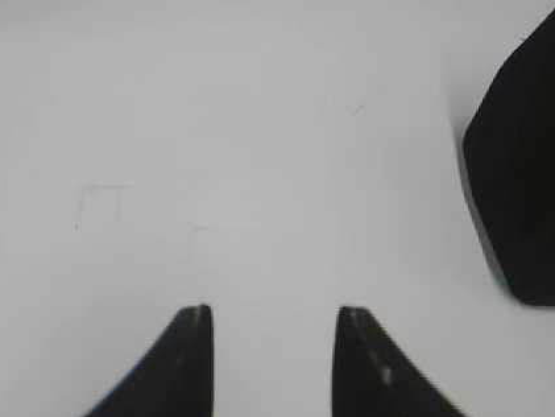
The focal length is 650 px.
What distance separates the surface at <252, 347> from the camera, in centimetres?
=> 38.5 cm
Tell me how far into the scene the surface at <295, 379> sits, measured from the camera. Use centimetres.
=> 37.4 cm
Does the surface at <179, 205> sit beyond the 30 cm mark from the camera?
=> yes
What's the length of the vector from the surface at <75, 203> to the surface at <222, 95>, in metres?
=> 0.149 m
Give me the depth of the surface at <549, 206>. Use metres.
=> 0.381 m
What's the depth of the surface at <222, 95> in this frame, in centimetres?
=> 51.7 cm
